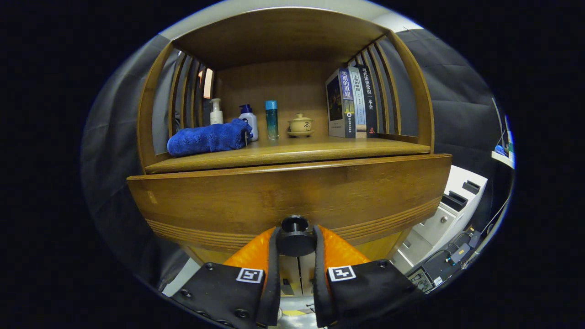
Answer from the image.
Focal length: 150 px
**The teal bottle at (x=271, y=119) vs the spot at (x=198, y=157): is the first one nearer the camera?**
no

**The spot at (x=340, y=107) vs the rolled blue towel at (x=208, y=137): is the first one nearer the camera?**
no

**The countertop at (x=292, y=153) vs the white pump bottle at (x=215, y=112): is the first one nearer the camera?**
yes

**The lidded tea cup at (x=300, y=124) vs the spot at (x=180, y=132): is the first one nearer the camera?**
no

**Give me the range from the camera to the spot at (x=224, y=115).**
48.4 centimetres or so.

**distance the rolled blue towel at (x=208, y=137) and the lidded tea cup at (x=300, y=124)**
The distance is about 28.6 centimetres.

